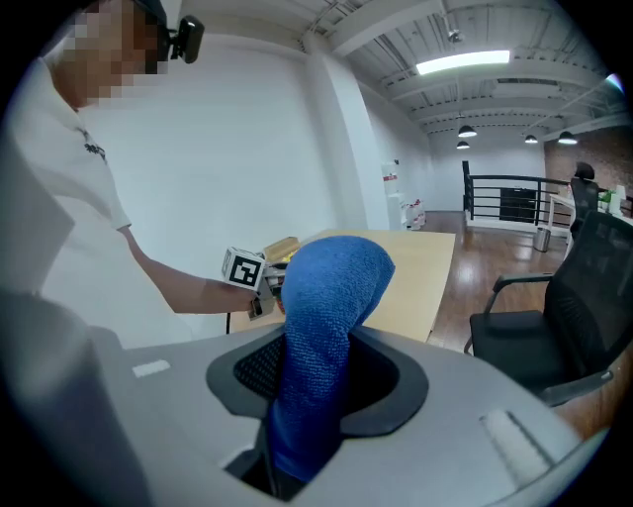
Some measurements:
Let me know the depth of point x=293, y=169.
Approximately 109.4 centimeters.
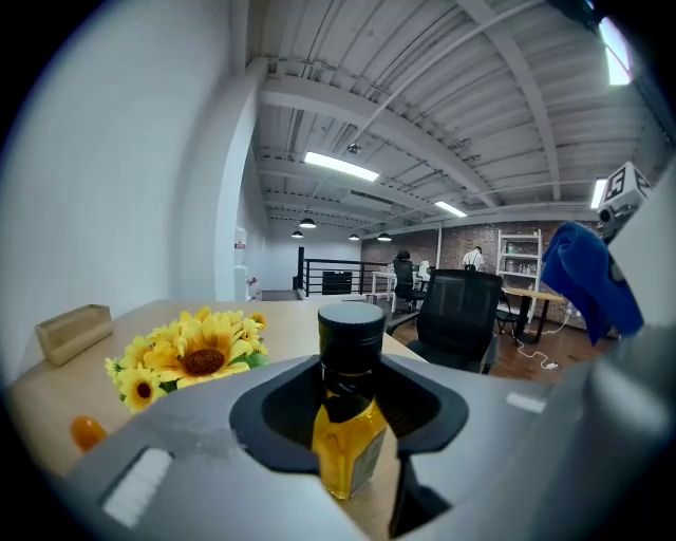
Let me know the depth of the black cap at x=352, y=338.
Approximately 7.6 centimeters.
